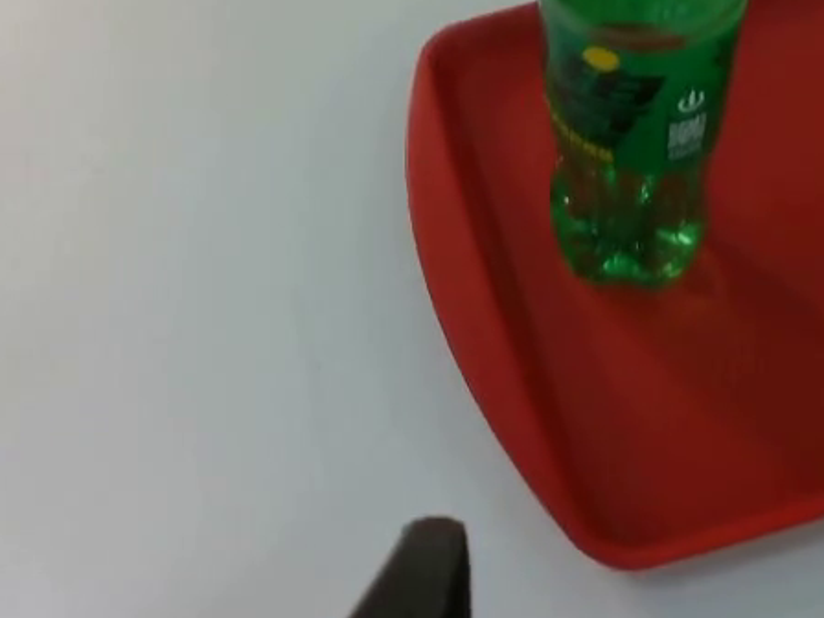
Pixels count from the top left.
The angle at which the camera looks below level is 62 deg.
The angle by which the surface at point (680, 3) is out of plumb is 47 deg.
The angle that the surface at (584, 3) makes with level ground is 45 deg.
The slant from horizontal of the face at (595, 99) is 88 deg.
